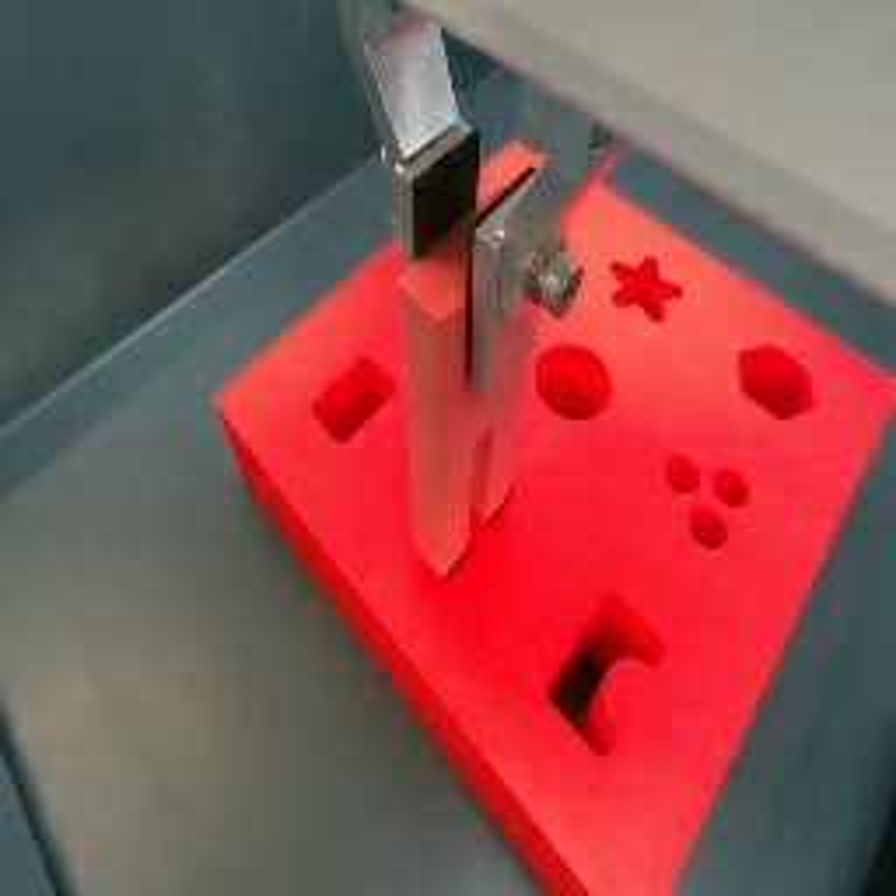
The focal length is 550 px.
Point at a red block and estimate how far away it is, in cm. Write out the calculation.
Pixel: (691, 449)
Opposite edges: (390, 674), (829, 338)
Span in pixels = √((829 − 390)² + (674 − 338)²) = 553 px
Real span ≈ 24.1 cm
Distance = focal length × real span / span in pixels = 550 × 24.1 / 553 = 24.0 cm
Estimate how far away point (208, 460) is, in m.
0.29
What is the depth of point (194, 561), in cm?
26.7
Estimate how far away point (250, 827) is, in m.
0.21
